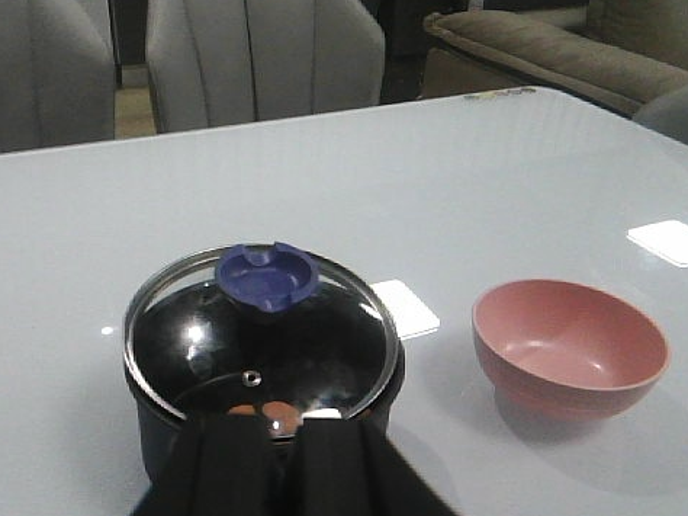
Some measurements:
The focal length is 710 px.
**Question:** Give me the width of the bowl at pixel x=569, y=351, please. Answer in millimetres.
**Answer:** 133 millimetres

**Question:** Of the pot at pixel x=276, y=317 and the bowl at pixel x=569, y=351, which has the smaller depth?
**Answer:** the pot

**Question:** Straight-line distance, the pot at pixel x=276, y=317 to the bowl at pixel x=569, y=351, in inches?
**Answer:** 10.6 inches

